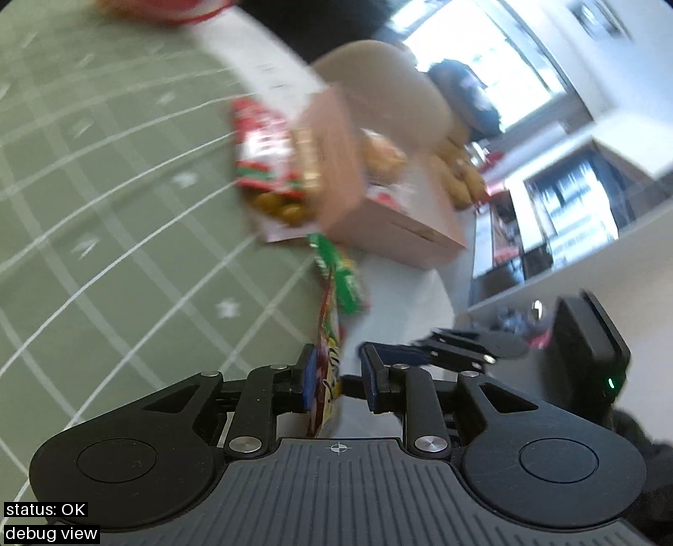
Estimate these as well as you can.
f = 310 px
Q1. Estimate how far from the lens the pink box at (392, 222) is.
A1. 11.8 inches

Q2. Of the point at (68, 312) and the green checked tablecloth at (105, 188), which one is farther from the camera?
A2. The green checked tablecloth at (105, 188)

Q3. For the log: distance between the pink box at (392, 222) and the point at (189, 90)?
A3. 10.0 inches

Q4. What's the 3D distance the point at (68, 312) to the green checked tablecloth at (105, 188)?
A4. 3.7 inches

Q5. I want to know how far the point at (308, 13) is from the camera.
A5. 59.8 inches

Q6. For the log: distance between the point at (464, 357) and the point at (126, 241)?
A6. 10.1 inches

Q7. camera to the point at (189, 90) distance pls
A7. 10.2 inches

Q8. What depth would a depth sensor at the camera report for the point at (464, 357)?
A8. 8.9 inches

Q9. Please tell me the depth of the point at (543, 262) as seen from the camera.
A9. 85.5 inches

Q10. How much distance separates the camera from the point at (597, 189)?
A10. 99.8 inches

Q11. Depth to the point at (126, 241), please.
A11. 6.7 inches

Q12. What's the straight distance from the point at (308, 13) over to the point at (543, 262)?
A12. 100.7 inches

